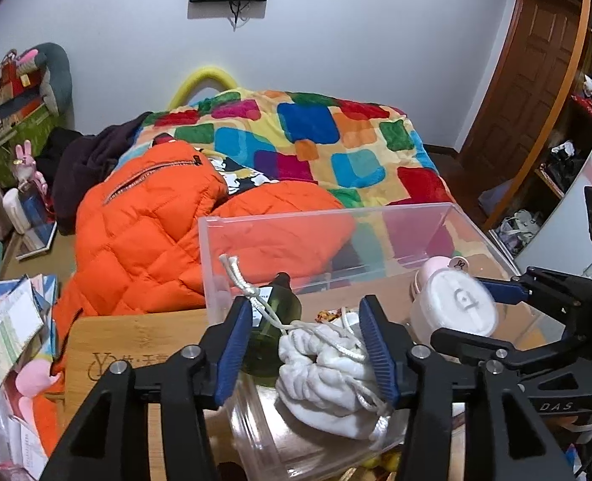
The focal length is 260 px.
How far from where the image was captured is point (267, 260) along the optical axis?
0.195 metres

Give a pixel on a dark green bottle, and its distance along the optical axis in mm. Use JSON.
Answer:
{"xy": [287, 304], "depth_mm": 168}

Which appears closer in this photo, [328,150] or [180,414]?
[180,414]

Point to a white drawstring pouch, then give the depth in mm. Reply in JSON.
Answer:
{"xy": [328, 372], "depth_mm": 98}

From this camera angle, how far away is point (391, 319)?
21.3cm

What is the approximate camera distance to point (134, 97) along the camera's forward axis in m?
1.113

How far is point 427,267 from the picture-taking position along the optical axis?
0.220 meters

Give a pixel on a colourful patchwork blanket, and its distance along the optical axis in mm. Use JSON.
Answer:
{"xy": [328, 141], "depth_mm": 641}

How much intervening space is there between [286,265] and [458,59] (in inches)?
85.81

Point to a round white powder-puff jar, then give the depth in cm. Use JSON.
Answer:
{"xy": [455, 307], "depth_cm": 13.9}

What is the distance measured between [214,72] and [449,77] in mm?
1700

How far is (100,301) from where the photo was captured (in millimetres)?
217

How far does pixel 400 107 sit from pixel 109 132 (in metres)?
1.836

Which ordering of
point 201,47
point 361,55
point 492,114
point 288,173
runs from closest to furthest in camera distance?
point 288,173
point 201,47
point 361,55
point 492,114

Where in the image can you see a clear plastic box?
(240, 233)

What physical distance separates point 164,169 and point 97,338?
211mm

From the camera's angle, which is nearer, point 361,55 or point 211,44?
point 211,44

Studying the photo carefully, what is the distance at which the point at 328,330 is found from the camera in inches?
4.38

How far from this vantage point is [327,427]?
0.097 meters

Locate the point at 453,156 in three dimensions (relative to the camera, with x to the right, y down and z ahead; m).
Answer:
(1.506, -0.811, 2.068)

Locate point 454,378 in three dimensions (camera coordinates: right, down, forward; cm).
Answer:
(5.0, 4.4, 6.2)

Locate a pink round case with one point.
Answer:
(442, 264)

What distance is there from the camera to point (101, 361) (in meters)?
0.144
